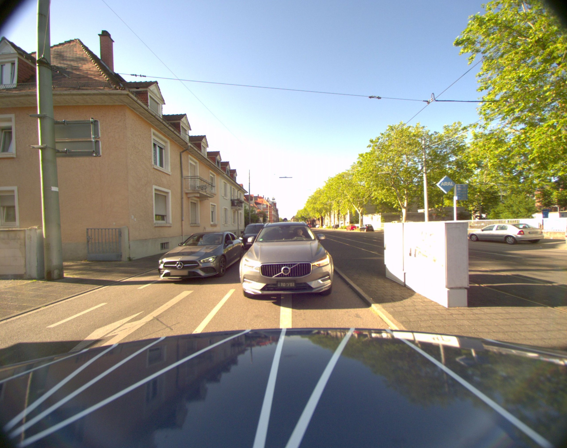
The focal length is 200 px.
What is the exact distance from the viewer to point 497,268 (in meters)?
6.28

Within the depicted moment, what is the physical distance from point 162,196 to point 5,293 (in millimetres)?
7875

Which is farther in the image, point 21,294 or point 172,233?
point 172,233

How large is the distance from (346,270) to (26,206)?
1431 centimetres

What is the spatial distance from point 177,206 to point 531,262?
17.5 m

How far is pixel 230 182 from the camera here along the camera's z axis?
26017 millimetres

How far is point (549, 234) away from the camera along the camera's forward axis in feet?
48.5

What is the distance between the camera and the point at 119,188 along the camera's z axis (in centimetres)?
926

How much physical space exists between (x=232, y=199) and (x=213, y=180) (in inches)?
247

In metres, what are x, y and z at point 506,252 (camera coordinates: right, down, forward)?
(10.97, 1.41, 9.86)

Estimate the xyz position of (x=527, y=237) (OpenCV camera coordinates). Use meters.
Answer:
(15.89, 0.93, 13.04)

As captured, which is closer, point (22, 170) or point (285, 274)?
point (285, 274)

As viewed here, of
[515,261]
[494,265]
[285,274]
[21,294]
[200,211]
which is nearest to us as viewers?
[285,274]

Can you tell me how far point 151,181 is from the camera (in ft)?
36.2

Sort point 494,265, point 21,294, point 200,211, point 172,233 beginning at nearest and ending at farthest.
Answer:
point 21,294 < point 494,265 < point 172,233 < point 200,211

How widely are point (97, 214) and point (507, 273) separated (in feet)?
51.1

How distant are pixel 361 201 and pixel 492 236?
1445 inches

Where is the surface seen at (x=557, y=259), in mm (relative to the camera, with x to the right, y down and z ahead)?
(10557, 1388, 7696)

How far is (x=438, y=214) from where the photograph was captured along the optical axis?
4167 cm

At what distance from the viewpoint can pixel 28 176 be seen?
9.28m

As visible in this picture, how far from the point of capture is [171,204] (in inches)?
506

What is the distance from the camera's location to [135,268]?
8.37 m

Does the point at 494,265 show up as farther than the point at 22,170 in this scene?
No
